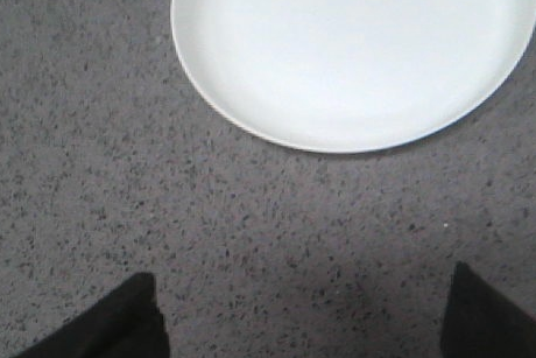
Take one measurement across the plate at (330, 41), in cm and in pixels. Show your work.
True span ≈ 17.3 cm
Edge pixels: (174, 41), (528, 41)
Apparent span = 528 − 174 = 354 px
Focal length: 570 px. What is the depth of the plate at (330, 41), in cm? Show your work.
Depth = focal length × true span ÷ apparent span = 570 × 17.3 ÷ 354 = 27.9 cm
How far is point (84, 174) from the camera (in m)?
0.30
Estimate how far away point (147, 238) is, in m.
0.28
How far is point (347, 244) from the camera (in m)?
0.26
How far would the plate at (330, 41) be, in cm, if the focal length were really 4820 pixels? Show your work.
Depth = focal length × true span ÷ apparent span = 4820 × 17.3 ÷ 354 = 235.6 cm
